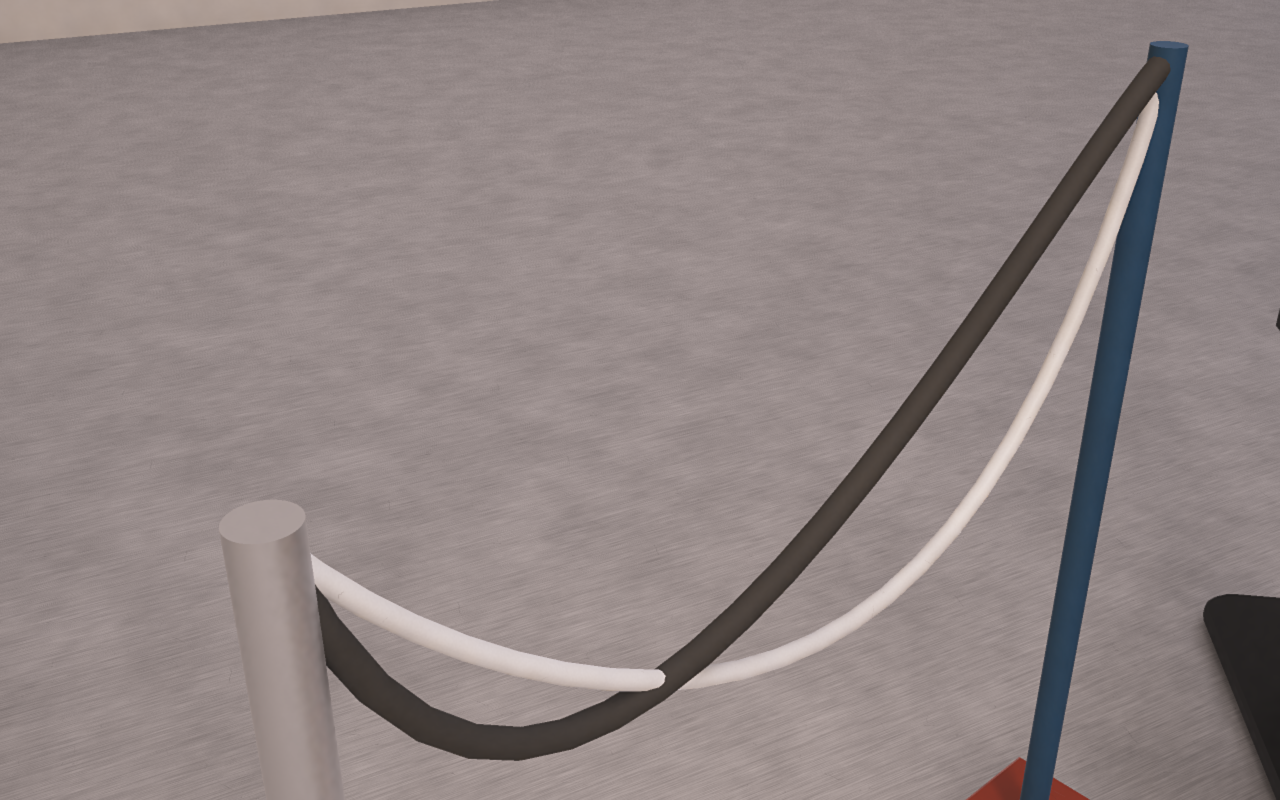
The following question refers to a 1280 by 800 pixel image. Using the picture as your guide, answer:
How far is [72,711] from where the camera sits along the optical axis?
0.792 meters

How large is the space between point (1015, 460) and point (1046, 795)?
0.443m

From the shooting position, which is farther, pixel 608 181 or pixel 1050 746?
pixel 608 181

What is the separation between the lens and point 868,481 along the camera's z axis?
0.457 metres

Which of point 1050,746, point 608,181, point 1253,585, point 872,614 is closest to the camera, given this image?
point 872,614

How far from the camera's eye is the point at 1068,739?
0.767 m

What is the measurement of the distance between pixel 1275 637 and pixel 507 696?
19.72 inches

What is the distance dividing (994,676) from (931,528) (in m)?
0.176

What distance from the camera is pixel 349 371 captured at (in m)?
1.231

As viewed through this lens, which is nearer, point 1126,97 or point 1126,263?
point 1126,97

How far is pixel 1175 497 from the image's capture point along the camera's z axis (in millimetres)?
1017

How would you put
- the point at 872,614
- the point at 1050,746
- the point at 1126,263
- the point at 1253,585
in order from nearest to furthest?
the point at 872,614 < the point at 1126,263 < the point at 1050,746 < the point at 1253,585

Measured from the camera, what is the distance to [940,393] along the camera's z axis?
46.8cm

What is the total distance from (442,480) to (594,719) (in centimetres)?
66.2

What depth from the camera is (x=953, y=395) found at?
1.181 m

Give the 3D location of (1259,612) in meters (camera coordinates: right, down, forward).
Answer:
(0.417, 0.143, 0.864)

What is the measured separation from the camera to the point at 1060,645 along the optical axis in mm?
626

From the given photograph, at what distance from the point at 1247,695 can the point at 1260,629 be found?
0.250 ft

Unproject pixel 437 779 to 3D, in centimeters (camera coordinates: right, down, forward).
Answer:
(-11.7, 21.8, 73.8)

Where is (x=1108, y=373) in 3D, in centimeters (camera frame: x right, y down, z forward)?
(20.5, -1.2, 56.1)

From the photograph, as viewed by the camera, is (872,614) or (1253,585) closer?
(872,614)

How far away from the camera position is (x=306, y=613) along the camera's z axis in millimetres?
303
